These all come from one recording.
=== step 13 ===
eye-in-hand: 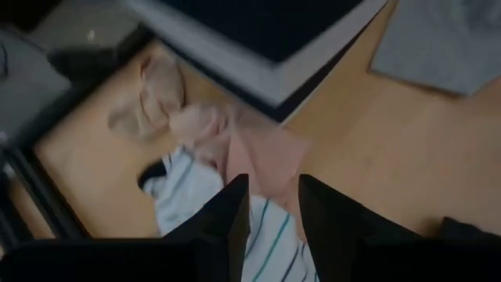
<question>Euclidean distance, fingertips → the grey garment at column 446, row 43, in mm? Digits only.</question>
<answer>343</answer>
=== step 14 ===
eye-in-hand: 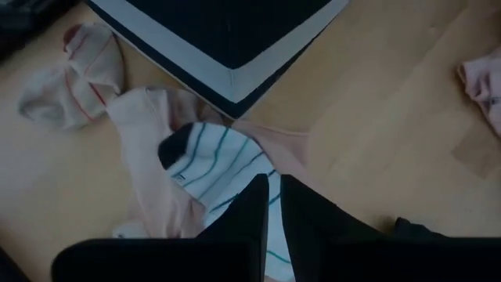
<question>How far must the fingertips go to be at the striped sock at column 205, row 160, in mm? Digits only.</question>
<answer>132</answer>
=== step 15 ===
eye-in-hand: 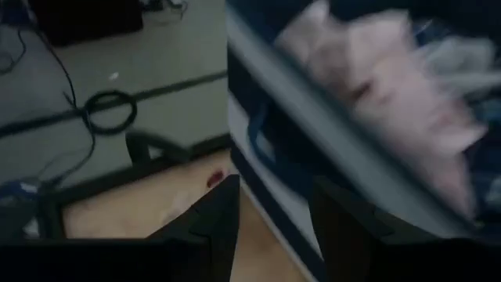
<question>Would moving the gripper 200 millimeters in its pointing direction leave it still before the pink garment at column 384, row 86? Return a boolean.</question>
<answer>False</answer>
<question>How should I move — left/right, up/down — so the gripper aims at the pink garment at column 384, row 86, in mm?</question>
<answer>right: 89, then up: 31</answer>
